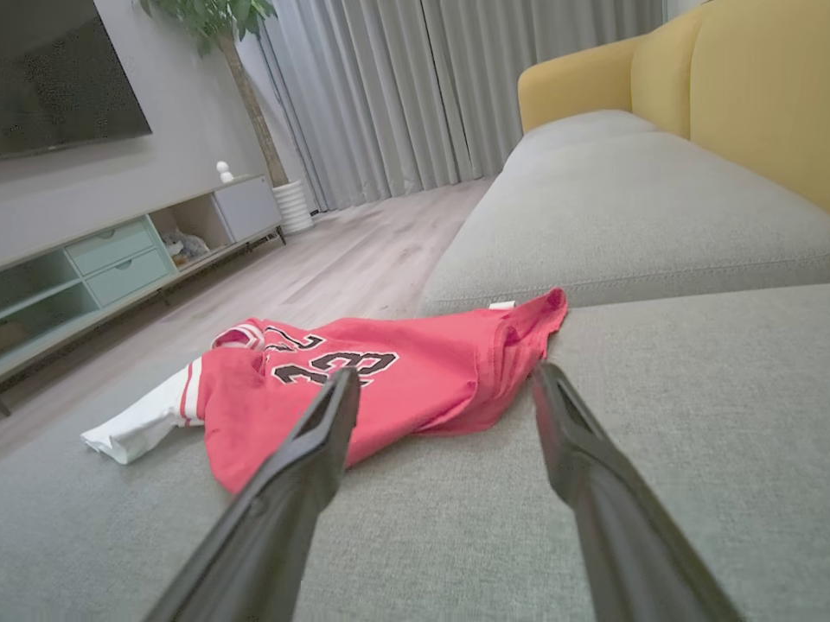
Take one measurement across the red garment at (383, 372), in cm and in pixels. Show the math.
Actual span ≈ 28.1 cm
Edges: (187, 418), (548, 335)
Apparent span = √((548 - 187)² + (418 - 335)²) = 370 px
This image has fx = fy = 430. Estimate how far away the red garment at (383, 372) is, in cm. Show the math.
Depth = focal length · actual span / apparent span = 430 · 28.1 / 370 = 32.7 cm
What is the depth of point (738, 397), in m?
0.224
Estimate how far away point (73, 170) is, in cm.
205.1
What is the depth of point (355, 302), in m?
1.614
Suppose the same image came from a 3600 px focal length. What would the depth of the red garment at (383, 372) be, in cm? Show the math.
Depth = focal length · actual span / apparent span = 3600 · 28.1 / 370 = 273.4 cm
